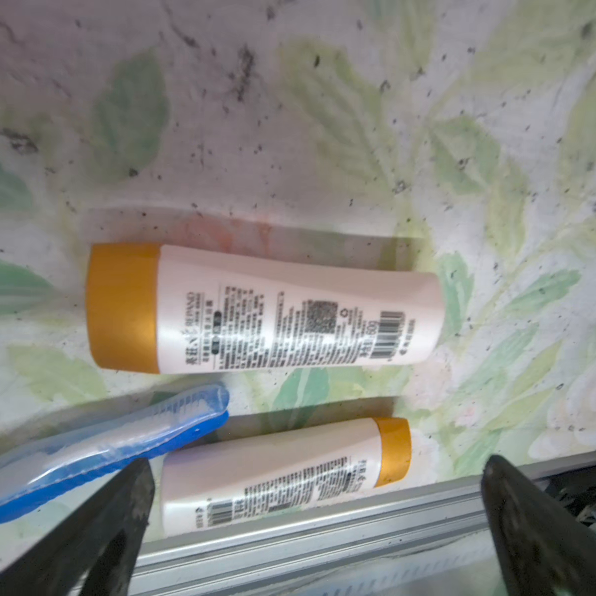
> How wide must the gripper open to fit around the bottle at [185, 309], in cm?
3.4 cm
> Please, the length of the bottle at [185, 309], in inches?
4.5 in
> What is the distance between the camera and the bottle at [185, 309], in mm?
98 mm
